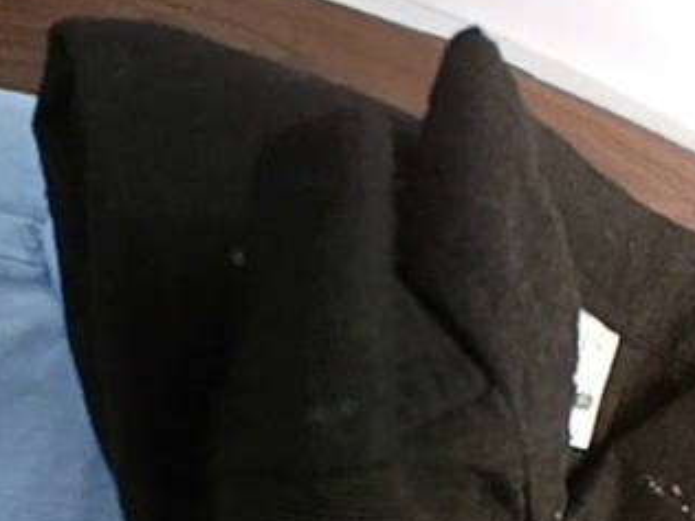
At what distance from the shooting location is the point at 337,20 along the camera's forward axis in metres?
0.384

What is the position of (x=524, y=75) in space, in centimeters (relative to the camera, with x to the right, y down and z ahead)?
(11.2, -11.7, 45.2)

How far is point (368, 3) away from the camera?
0.401m

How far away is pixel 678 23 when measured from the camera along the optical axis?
0.443 m

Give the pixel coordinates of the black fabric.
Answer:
(392, 456)

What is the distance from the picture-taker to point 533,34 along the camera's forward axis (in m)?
0.460

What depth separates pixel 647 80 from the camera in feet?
1.658

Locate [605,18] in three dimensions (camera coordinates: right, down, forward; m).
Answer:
(0.167, -0.158, 0.444)

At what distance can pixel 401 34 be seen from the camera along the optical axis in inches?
16.00

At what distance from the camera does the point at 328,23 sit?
380 millimetres

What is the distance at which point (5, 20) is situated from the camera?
0.289 meters
